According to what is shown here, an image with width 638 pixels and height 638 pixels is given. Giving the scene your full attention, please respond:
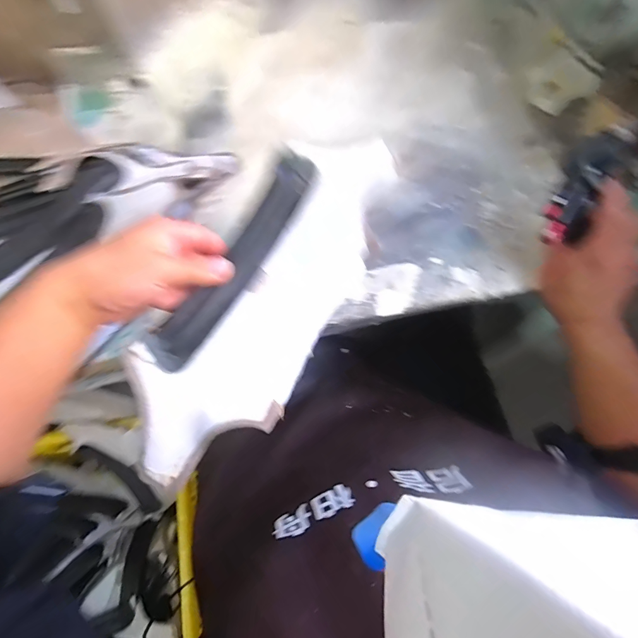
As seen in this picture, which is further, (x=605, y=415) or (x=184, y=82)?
(x=184, y=82)

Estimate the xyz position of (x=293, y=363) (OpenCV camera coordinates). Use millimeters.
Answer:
(-25, 44, 354)

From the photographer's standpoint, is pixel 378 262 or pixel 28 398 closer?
pixel 28 398

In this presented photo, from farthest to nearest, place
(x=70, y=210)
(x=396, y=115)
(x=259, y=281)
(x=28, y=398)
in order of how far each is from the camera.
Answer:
1. (x=396, y=115)
2. (x=70, y=210)
3. (x=259, y=281)
4. (x=28, y=398)

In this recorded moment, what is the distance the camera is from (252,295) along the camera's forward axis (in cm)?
34.1

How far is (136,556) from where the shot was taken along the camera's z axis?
76.8 centimetres

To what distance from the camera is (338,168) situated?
350 mm

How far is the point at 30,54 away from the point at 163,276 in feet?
1.903

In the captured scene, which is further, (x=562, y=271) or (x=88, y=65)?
(x=88, y=65)

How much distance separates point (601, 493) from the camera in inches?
15.44

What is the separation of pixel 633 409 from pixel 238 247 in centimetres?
45.1

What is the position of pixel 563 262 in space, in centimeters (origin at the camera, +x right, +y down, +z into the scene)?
(27.4, -6.3, 40.1)

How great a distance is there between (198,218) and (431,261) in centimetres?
33.4

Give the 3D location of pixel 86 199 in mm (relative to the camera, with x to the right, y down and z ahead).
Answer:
(-295, -152, 456)

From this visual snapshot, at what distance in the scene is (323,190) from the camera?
1.154 ft

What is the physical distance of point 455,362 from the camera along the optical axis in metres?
0.494

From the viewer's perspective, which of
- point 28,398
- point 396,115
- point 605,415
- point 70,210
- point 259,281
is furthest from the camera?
point 396,115

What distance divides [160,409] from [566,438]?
0.443 m

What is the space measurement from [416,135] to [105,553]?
987 mm

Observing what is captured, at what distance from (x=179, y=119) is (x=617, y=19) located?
2.308 ft

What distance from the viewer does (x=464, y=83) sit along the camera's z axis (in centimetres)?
60.1

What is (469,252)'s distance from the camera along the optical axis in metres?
0.474

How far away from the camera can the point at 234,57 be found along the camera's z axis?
1.929 feet
